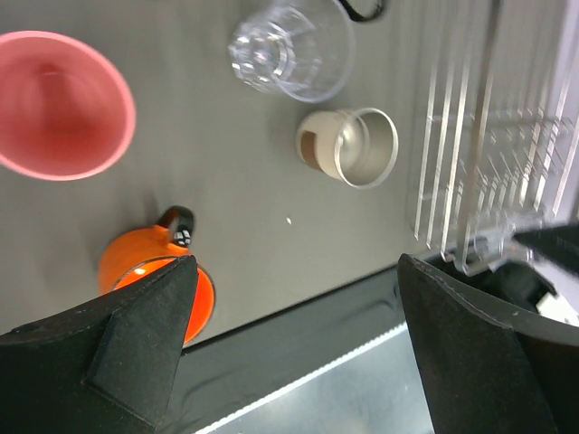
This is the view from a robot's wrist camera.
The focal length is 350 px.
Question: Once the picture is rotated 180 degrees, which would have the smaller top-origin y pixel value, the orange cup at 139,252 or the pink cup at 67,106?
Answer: the orange cup

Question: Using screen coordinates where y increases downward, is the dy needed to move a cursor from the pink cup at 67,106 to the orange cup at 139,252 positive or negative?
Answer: positive

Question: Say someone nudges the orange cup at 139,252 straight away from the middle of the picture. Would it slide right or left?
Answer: left

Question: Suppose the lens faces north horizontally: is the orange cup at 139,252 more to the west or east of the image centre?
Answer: west

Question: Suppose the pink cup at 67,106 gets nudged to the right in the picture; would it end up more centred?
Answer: yes

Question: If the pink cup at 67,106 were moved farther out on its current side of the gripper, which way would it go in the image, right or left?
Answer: left

